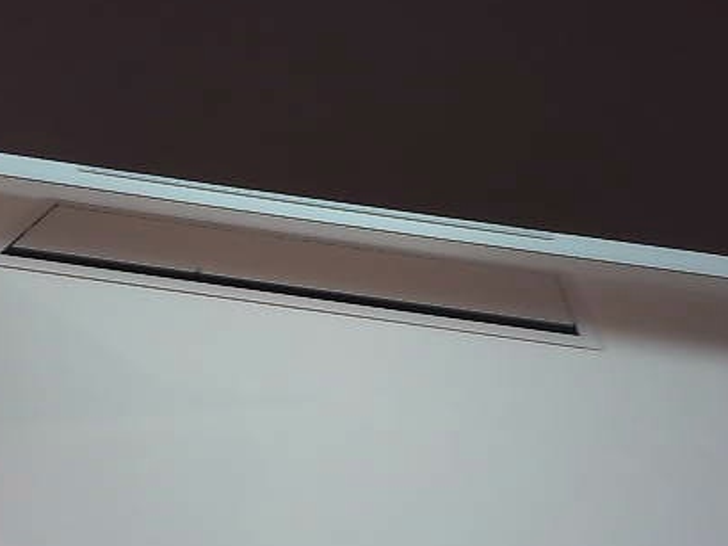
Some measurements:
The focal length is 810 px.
The scene depth at the point at [34, 160] is 617mm.
The point at [177, 459] is at a depth of 353mm.
Between the point at [664, 36] and the point at [588, 379], the lens is nearest to the point at [588, 379].
The recessed slot cover at [294, 269] sits 544mm from the camera.
